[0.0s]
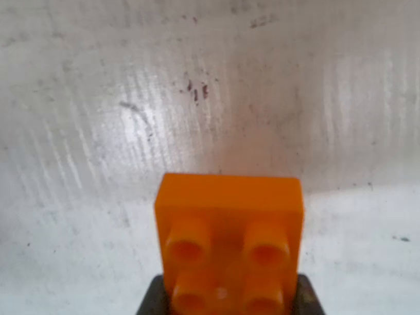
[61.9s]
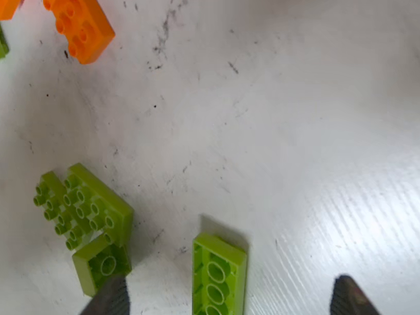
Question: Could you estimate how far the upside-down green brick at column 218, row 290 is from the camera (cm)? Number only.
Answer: 22.3

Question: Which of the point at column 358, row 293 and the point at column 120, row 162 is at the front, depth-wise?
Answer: point at column 358, row 293

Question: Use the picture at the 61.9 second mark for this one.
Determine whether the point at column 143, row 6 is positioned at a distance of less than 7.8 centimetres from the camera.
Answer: no

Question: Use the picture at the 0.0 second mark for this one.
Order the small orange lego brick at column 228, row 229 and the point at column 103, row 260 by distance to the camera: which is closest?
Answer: small orange lego brick at column 228, row 229

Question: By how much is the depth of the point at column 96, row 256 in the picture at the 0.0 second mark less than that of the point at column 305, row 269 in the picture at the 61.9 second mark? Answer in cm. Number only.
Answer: 4.1

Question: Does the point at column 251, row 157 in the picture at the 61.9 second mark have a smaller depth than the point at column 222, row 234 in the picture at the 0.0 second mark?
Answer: no

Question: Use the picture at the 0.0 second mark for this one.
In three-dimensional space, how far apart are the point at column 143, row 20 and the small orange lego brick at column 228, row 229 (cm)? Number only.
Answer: 6.1

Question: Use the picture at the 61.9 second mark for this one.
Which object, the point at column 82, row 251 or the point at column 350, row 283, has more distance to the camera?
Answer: point at column 82, row 251

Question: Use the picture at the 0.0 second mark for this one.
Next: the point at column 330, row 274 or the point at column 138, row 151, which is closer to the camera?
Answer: point at column 138, row 151

